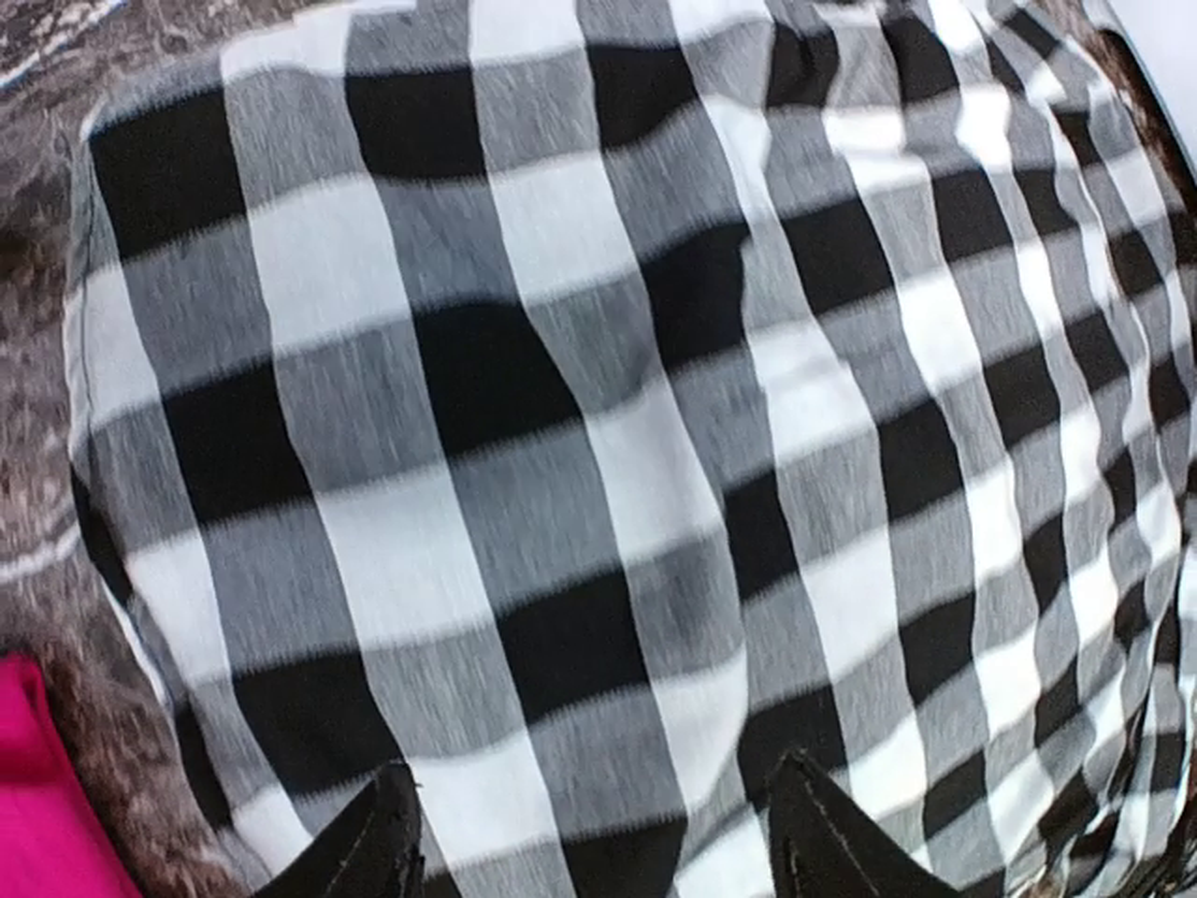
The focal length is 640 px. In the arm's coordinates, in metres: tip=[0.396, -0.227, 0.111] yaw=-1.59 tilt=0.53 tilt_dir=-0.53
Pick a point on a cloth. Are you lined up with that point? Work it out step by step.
Cloth: pixel (608, 403)
Spot straight below the gripper: (513, 656)
Gap right in the image ≈ 0.028 m
Gap up in the image ≈ 0.072 m
Image right, in the arm's axes = (cos(yaw), sin(yaw)) = (cos(-1.59), sin(-1.59)) = (-0.019, -1.000)
Image up, in the arm's axes = (-sin(yaw), cos(yaw)) = (1.000, -0.019)
Move = gap right · image right + gap up · image up = 0.028 · (-0.019, -1.000) + 0.072 · (1.000, -0.019) = (0.071, -0.029) m
New position = tip + move = (0.396, -0.227) + (0.071, -0.029) = (0.467, -0.256) m
Length of the move = √(0.071² + (-0.029)²) = 0.077 m
Lined up (within 0.02 m)? 0.077 ≥ 0.02, so no
